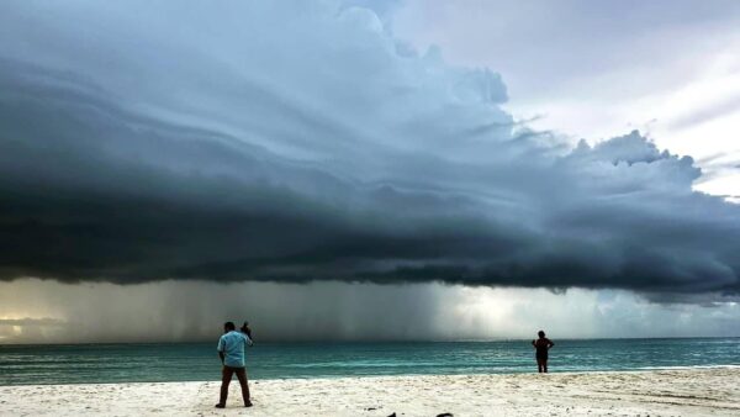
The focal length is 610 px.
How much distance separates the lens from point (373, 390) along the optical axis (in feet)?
69.7

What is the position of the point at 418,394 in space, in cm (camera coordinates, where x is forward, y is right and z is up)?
(1991, 160, -610)

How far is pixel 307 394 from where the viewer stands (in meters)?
20.0

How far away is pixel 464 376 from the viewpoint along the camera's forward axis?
28672mm

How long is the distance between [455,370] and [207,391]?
40.6 metres

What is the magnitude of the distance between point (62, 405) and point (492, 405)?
12.0 m

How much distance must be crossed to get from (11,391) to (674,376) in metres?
27.1

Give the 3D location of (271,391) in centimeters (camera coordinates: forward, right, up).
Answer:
(2094, -339, -633)

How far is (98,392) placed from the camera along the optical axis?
66.4 feet

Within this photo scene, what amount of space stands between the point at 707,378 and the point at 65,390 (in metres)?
26.0

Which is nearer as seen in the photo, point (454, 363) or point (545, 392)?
point (545, 392)

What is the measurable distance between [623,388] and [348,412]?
1201 centimetres

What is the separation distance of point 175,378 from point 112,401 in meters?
38.7

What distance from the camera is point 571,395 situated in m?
19.3

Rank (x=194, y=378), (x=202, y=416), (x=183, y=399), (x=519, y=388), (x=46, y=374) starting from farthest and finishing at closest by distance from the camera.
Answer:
(x=46, y=374) > (x=194, y=378) > (x=519, y=388) > (x=183, y=399) > (x=202, y=416)

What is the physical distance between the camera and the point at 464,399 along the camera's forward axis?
18.4 metres

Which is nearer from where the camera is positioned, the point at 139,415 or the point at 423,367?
the point at 139,415

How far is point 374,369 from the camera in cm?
6400

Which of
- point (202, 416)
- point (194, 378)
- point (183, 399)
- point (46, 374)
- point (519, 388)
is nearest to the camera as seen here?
point (202, 416)

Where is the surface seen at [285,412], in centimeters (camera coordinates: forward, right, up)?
(1545, -215, -520)

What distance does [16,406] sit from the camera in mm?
16656

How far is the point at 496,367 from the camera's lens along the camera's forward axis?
209 ft
